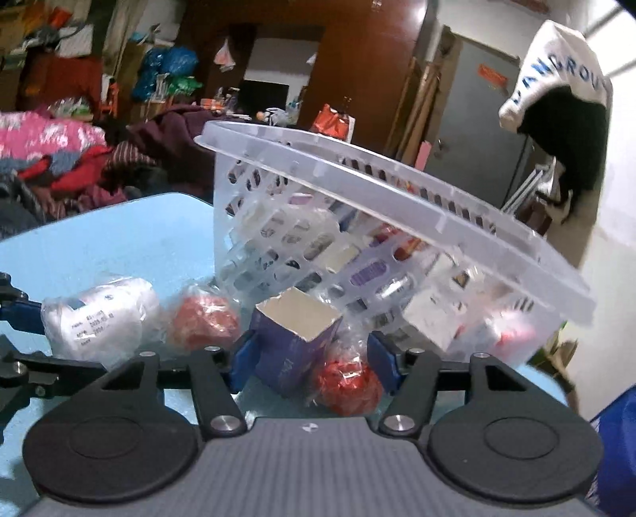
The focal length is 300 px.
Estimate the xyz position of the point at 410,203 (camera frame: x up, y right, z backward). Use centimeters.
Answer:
(2.7, 4.3, -12.5)

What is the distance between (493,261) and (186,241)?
0.905 feet

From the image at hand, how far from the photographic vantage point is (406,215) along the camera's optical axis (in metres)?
0.127

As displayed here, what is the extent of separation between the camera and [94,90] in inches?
76.96

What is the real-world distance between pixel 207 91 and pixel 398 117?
193.7 centimetres

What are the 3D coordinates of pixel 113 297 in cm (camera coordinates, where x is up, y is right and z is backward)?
(-1.7, -10.6, -12.9)

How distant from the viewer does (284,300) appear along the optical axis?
0.148 metres

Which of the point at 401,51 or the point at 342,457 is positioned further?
the point at 401,51

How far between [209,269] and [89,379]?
16.9 centimetres

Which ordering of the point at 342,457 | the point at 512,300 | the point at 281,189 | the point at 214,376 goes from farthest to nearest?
the point at 281,189
the point at 512,300
the point at 214,376
the point at 342,457

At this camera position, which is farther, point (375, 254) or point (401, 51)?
point (401, 51)

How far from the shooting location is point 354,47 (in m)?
1.858

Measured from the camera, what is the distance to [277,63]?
2.592 meters

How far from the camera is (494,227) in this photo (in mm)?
258

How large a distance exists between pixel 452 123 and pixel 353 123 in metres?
0.848

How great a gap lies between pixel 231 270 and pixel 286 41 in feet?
10.681

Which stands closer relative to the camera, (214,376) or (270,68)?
(214,376)

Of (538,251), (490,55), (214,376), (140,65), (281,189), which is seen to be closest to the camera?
(214,376)

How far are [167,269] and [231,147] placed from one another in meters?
0.133

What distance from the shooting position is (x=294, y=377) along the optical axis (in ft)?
0.513

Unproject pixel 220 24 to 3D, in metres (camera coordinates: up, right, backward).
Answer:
(2.464, -0.976, -2.179)

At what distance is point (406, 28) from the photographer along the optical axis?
5.397ft

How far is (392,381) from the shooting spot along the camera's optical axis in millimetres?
91
